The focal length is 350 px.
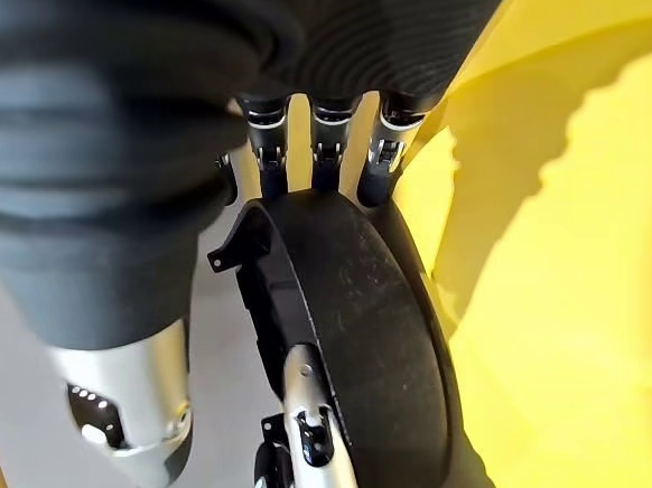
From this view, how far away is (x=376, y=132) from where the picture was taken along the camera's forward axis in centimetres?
13.8

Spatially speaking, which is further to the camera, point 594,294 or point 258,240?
point 258,240

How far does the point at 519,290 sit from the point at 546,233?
1.10 inches

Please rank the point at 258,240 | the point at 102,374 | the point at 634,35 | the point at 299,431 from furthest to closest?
1. the point at 258,240
2. the point at 634,35
3. the point at 299,431
4. the point at 102,374

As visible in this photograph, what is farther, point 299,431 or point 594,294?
point 594,294

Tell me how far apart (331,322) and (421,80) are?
8.4cm

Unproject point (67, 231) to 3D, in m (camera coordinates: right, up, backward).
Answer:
(-0.038, 0.002, -0.050)

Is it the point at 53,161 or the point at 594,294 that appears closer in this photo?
the point at 53,161

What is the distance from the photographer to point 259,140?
14.3 cm

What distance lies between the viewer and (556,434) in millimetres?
162

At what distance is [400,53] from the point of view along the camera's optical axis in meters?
0.08

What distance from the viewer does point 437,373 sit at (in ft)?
0.49

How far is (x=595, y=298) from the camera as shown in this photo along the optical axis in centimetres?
15.3

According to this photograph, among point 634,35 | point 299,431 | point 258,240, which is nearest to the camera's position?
point 299,431

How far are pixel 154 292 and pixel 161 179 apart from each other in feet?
0.07

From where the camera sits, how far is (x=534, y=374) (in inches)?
6.56

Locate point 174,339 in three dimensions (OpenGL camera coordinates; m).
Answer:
(-0.033, -0.021, -0.073)

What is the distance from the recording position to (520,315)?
0.553 ft

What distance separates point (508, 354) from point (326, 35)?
0.16 meters

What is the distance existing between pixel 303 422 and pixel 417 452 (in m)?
0.05

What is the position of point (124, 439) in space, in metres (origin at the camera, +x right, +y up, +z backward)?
(-0.048, -0.046, -0.080)

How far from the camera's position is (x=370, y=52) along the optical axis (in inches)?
3.09

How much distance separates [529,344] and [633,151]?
0.09 meters
